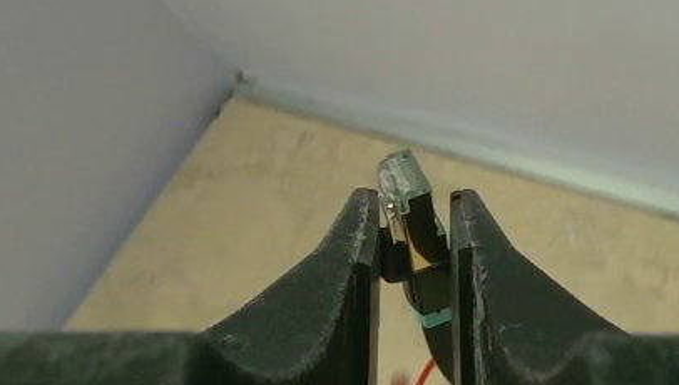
Say which is nearer to the lens: the spot at pixel 168,101 or the spot at pixel 420,369.
Options: the spot at pixel 168,101 | the spot at pixel 420,369
the spot at pixel 420,369
Compute the depth of the spot at pixel 208,44 in camera coordinates.
Options: 4.8 inches | 37.6 inches | 18.9 inches | 9.5 inches
37.6 inches
Estimate the true distance between the spot at pixel 420,369 and the spot at pixel 208,44.
Options: 80.6 inches | 20.8 inches | 40.9 inches
20.8 inches
what is distance of the spot at pixel 649,225 to the camera
Options: 23.3 inches | 33.7 inches
23.3 inches
So how far away from us is the spot at pixel 532,158 in this picture?
Options: 41.1 inches | 17.3 inches | 26.7 inches
26.7 inches
Is it the case that the spot at pixel 158,69 is closer to the camera than the spot at pixel 449,189?
Options: Yes | No
No
